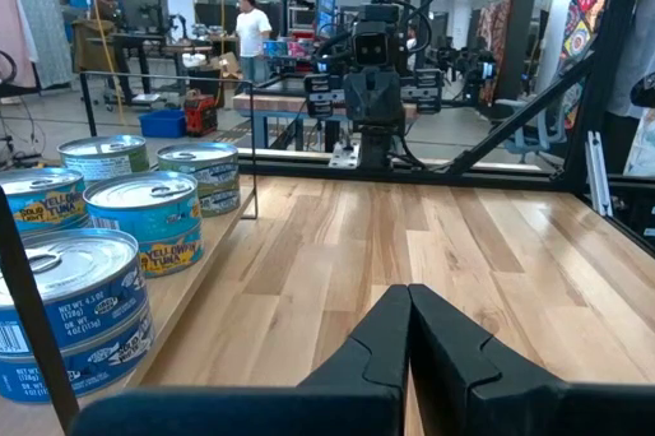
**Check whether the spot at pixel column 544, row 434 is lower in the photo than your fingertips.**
yes

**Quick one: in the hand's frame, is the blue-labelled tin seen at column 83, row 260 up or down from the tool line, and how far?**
down 38 mm

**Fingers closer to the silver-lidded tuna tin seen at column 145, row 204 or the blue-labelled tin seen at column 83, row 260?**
blue-labelled tin

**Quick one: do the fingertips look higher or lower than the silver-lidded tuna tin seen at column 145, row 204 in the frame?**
lower

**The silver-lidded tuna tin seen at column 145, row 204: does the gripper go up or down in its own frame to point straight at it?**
down

